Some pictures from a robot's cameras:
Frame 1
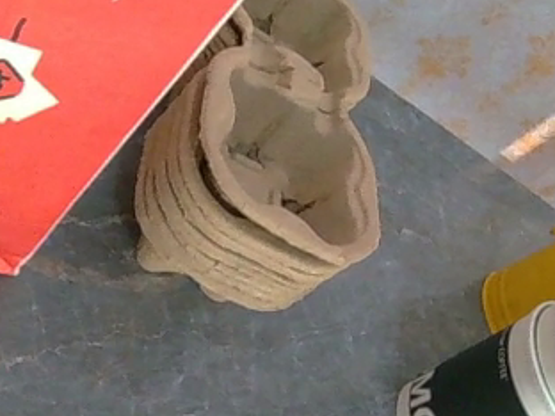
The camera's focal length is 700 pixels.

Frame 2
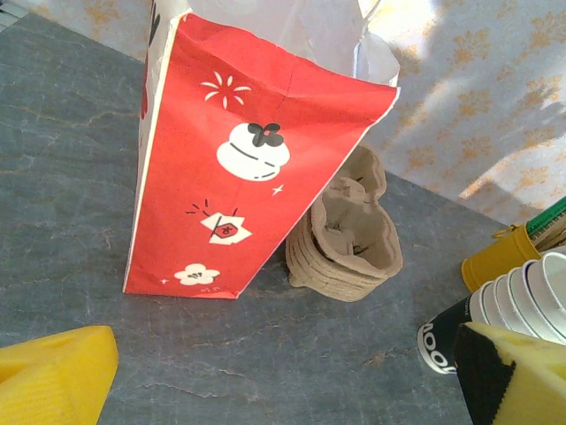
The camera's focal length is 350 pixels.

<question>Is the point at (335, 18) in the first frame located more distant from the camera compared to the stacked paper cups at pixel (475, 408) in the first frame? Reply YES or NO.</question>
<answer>YES</answer>
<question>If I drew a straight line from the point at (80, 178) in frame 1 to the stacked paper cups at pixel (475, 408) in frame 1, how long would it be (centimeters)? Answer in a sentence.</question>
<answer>The estimated distance from the stacked paper cups at pixel (475, 408) in frame 1 to the point at (80, 178) in frame 1 is 25.8cm.</answer>
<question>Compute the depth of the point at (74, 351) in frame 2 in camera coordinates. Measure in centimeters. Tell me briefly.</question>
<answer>The depth of the point at (74, 351) in frame 2 is 7.7cm.</answer>
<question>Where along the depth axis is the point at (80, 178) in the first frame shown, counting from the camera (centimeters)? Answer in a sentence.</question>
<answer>The range from the camera to the point at (80, 178) in the first frame shown is 25.7cm.</answer>
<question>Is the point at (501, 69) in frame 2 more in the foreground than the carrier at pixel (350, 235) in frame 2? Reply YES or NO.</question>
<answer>NO</answer>
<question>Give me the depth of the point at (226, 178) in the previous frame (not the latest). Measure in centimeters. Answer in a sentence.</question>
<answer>The distance from the camera to the point at (226, 178) in the previous frame (not the latest) is 29.5cm.</answer>
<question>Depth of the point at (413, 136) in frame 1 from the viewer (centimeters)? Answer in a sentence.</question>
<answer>From the look of it, the point at (413, 136) in frame 1 is 62.4cm from the camera.</answer>
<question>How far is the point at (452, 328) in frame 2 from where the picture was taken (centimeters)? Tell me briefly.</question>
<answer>The point at (452, 328) in frame 2 sits 39.6cm from the camera.</answer>
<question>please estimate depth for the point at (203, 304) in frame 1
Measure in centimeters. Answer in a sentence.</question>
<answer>The estimated depth of the point at (203, 304) in frame 1 from the camera is 38.4cm.</answer>
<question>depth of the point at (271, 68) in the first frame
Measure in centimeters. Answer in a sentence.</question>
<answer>The depth at the point at (271, 68) in the first frame is 37.0cm.</answer>
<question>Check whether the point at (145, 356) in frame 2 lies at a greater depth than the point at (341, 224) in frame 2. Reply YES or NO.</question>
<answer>NO</answer>
